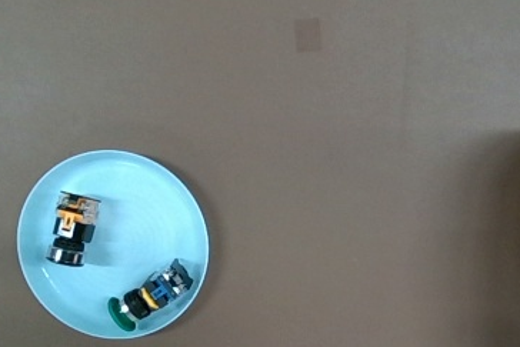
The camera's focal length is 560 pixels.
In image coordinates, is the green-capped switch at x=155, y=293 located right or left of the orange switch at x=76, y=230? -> right
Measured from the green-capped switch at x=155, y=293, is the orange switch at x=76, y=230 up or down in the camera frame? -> up
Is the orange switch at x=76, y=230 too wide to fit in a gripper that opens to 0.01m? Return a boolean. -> true
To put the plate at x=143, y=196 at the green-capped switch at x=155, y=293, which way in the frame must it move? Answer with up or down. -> down
